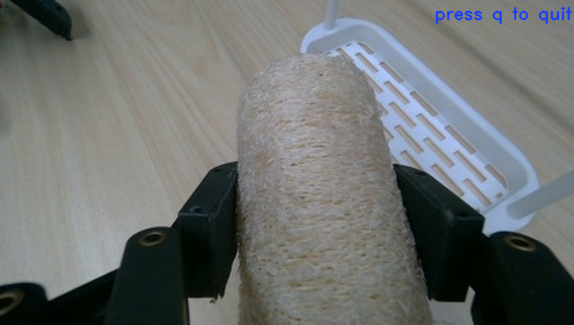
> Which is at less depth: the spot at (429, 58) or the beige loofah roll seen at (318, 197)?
beige loofah roll seen at (318, 197)
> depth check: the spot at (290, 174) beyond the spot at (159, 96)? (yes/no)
No.
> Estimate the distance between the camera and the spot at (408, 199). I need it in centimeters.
8.3
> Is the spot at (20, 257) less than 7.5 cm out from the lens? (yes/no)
No.
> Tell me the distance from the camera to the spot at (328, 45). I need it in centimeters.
20.7
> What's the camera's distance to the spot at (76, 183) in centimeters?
16.1
